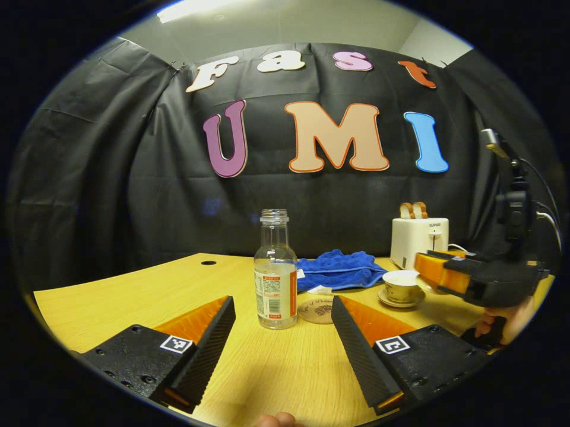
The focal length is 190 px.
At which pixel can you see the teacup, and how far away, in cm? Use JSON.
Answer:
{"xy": [401, 286], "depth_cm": 24.5}

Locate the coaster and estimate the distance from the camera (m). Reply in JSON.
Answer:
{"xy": [316, 311], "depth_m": 0.294}

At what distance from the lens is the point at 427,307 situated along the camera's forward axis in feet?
0.77

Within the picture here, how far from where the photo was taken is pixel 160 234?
0.72 metres

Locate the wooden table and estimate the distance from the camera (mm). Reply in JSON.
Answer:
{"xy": [154, 290], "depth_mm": 346}

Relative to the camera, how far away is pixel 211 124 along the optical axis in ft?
2.21

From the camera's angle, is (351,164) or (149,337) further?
(351,164)

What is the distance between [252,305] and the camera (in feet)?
1.09

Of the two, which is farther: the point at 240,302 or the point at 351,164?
the point at 351,164

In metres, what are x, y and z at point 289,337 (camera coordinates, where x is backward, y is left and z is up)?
(-0.222, -0.007, -0.206)

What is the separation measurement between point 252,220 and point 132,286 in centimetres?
48.7

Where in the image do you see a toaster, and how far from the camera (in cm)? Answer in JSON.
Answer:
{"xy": [420, 239], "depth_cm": 38.0}

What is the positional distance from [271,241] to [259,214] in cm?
44.7

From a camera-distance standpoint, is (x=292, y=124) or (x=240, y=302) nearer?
(x=240, y=302)

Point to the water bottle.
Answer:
[275, 272]

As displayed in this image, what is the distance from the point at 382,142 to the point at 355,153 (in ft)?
0.40

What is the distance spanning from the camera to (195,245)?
0.75 m

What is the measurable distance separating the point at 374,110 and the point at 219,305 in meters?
0.79

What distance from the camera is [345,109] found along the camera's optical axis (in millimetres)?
581

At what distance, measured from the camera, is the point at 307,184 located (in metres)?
0.64

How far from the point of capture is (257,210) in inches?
27.04

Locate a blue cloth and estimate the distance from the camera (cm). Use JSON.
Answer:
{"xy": [341, 269], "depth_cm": 41.5}

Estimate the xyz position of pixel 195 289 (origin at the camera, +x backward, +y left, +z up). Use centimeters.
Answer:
(-39.2, 21.7, -20.8)
